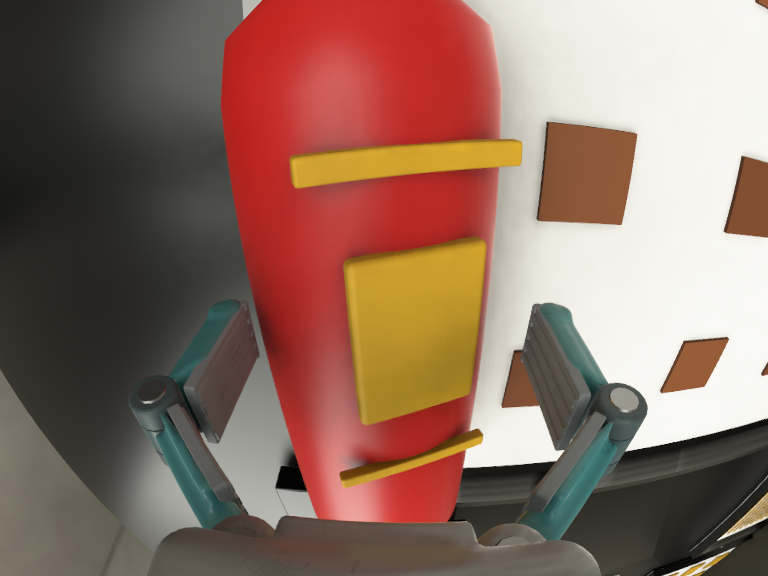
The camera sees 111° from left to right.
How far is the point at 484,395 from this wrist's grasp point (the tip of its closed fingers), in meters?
0.138

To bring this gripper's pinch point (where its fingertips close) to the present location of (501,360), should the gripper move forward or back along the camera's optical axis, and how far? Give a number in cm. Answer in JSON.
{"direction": "forward", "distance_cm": 9.4}

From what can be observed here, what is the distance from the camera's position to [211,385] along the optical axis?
10.4cm

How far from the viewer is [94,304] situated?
245 mm

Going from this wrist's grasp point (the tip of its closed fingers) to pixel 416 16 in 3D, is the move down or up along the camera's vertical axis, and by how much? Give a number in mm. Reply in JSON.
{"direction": "up", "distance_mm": 77}

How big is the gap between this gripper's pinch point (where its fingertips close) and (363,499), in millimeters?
82

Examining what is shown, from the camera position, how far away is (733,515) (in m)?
0.420

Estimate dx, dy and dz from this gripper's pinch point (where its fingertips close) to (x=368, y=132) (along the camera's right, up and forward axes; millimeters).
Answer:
(-5, 50, -50)

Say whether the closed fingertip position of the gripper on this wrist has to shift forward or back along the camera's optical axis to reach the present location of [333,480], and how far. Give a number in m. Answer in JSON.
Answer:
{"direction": "forward", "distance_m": 0.020}

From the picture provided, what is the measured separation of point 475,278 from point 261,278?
0.209 feet

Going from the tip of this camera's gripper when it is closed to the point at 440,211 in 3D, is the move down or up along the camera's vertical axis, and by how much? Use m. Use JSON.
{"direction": "up", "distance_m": 0.034}

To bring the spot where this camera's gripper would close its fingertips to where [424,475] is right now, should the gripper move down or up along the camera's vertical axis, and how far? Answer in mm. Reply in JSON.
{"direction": "down", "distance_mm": 64}

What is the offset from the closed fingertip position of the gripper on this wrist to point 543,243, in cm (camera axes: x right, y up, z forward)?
(7.9, 3.7, 5.4)

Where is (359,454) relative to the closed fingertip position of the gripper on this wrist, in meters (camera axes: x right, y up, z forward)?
(-0.011, -0.048, 0.005)

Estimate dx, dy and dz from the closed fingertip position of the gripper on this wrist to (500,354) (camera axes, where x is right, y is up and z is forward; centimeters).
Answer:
(6.7, -2.5, 9.1)

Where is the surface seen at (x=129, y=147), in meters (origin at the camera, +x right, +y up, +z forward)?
(-0.146, 0.081, 0.186)

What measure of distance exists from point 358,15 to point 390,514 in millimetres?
189

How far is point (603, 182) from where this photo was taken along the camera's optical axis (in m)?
0.167

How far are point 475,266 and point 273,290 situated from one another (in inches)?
2.33

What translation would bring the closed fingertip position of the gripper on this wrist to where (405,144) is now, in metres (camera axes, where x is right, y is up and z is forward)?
(0.003, 0.048, -0.047)
